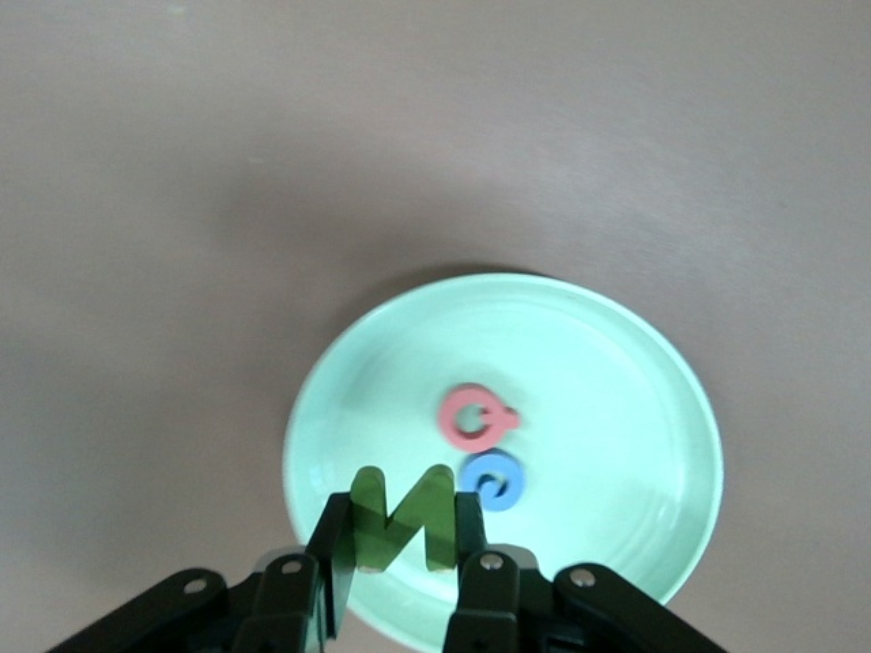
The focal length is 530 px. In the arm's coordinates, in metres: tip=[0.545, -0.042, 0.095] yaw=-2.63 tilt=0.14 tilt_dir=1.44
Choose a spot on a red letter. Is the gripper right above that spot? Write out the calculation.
Red letter: pixel (475, 415)
Where the gripper would land: (404, 520)
Error right in the image ≈ 0.022 m
Error up in the image ≈ -0.004 m
Image right, in the arm's axes = (cos(yaw), sin(yaw)) = (cos(-2.63), sin(-2.63)) = (-0.872, -0.490)
Image up, in the arm's axes = (-sin(yaw), cos(yaw)) = (0.490, -0.872)
Move = error right × image right + error up × image up = 0.022 × (-0.872, -0.490) + (-0.004) × (0.490, -0.872) = (-0.021, -0.007) m
Goal = tip + move = (0.545, -0.042) + (-0.021, -0.007) = (0.524, -0.049) m
Length of the move = √((-0.021)² + (-0.007)²) = 0.022 m
Lined up (within 0.02 m)? 0.022 ≥ 0.02, so no
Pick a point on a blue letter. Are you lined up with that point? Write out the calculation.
Blue letter: pixel (491, 482)
Where the gripper would land: (404, 520)
Error right in the image ≈ 0.029 m
Error up in the image ≈ -0.036 m (as if seen from straight overhead; perspective puts the point's pixel above the landing spot)
Image right, in the arm's axes = (cos(yaw), sin(yaw)) = (cos(-2.63), sin(-2.63)) = (-0.872, -0.490)
Image up, in the arm's axes = (-sin(yaw), cos(yaw)) = (0.490, -0.872)
Move = error right × image right + error up × image up = 0.029 × (-0.872, -0.490) + (-0.036) × (0.490, -0.872) = (-0.043, 0.017) m
Goal = tip + move = (0.545, -0.042) + (-0.043, 0.017) = (0.502, -0.025) m
Length of the move = √((-0.043)² + 0.017²) = 0.046 m
Lined up (within 0.02 m)? 0.046 ≥ 0.02, so no
